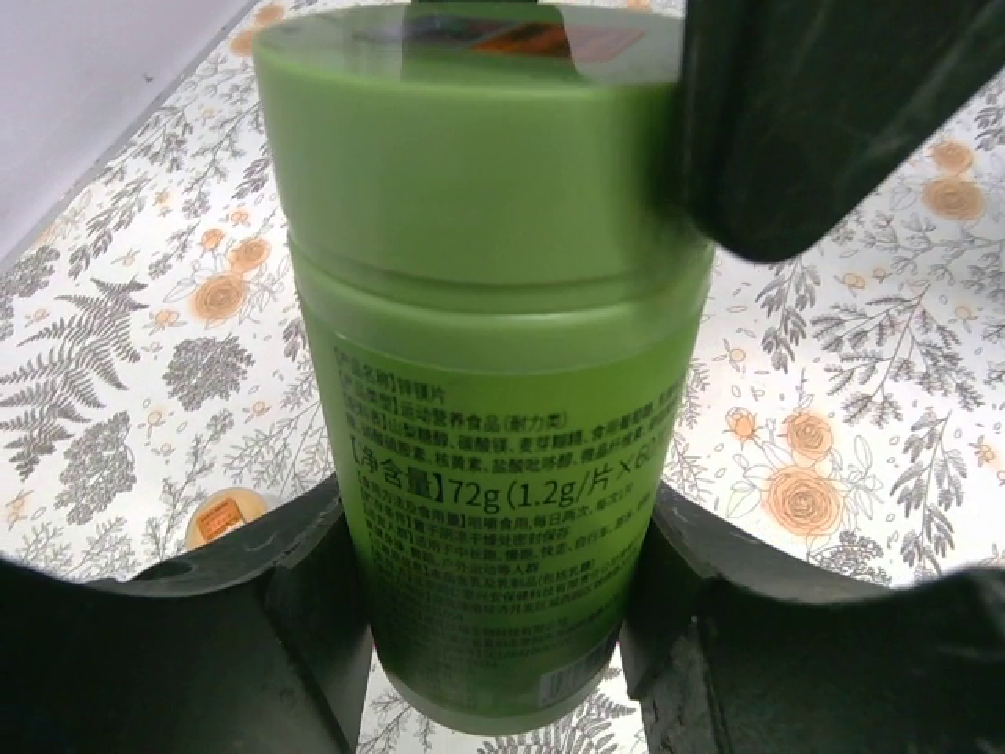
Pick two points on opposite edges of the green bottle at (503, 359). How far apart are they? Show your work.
Physical size ≈ 4.6 cm
Endpoints: (319, 387), (696, 331)
Apparent size = √((696 − 319)² + (387 − 331)²) = 381 px
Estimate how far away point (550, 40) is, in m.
0.06
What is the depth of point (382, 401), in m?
0.07
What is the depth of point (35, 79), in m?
0.48
